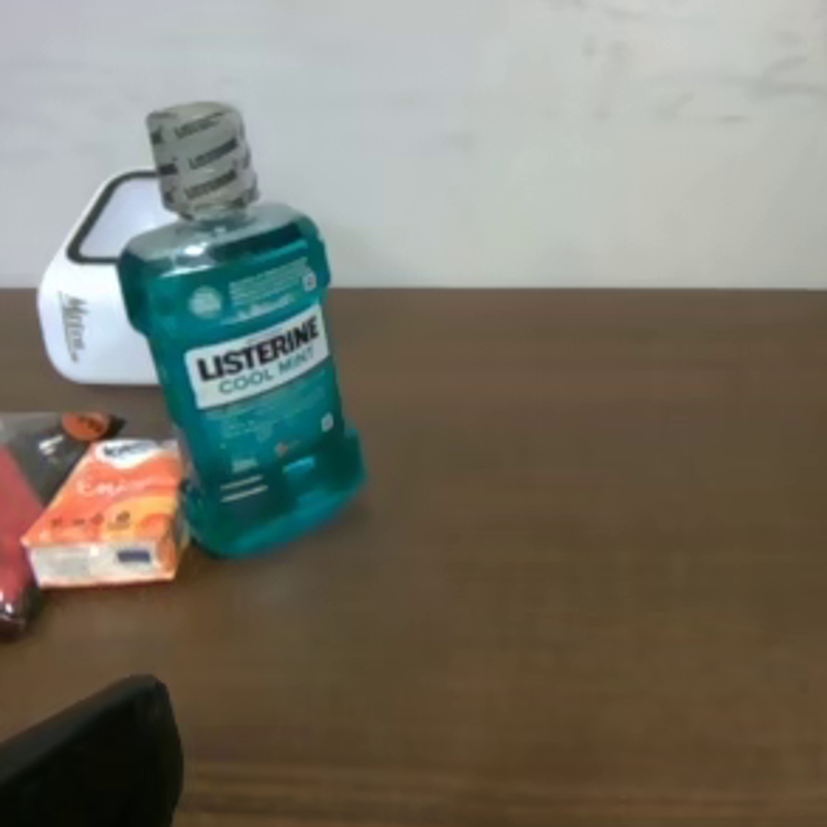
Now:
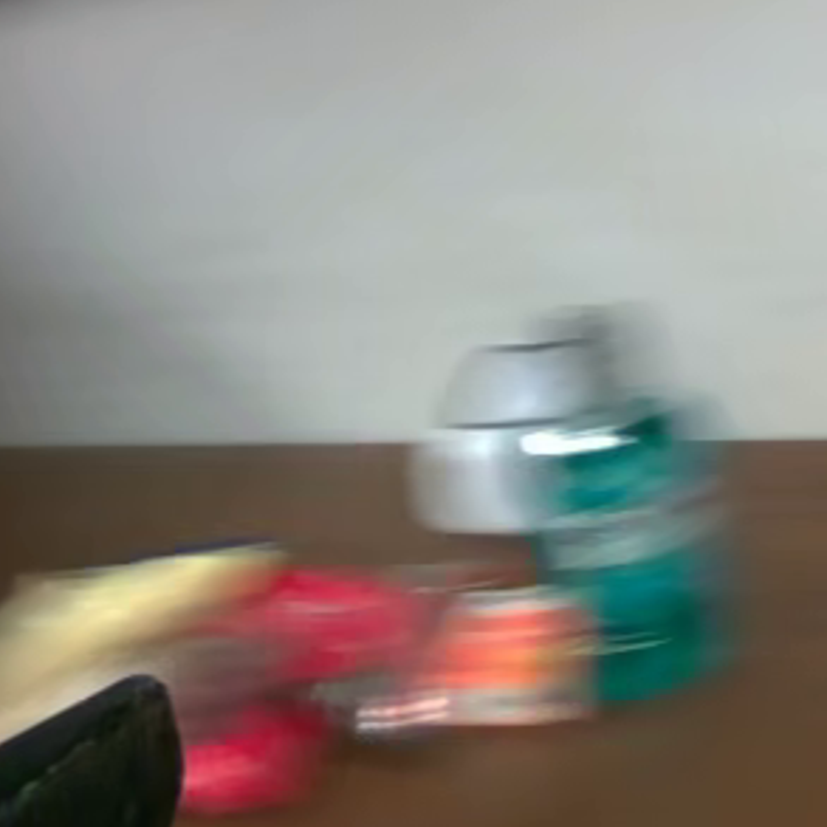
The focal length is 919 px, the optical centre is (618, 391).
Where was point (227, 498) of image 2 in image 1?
out of view
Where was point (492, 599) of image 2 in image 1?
[119, 443]
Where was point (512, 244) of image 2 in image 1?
[149, 55]
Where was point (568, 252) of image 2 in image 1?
[219, 70]
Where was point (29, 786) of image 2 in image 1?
on the gripper
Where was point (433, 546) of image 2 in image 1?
[63, 395]
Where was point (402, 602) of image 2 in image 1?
[5, 451]
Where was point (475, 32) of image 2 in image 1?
out of view
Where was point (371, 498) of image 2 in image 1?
out of view
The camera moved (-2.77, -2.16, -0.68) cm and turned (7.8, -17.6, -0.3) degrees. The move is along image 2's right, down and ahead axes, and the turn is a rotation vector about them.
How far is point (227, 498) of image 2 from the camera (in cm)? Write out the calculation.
In image 1: out of view, so can't triangulate
Estimated depth ≈ 66.8 cm
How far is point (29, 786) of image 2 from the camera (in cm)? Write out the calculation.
In image 1: it moves with the camera, so can't triangulate
Estimated depth ≈ 7.2 cm
